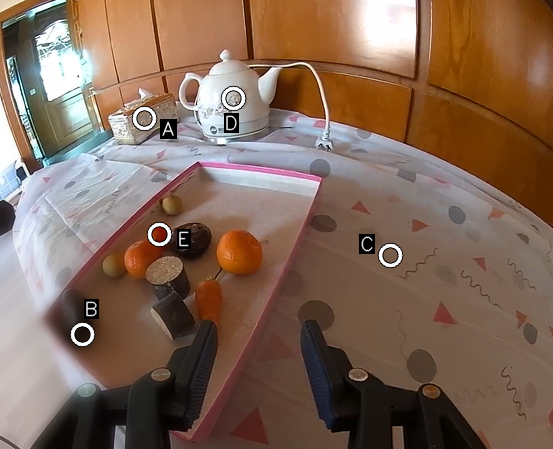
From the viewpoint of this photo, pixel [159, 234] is 25cm away.
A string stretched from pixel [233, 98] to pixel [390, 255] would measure 39cm.
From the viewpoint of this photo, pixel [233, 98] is 44cm away.
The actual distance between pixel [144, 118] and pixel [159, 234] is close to 49cm.
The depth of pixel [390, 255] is 26cm.
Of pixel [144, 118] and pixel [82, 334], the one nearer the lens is pixel [82, 334].
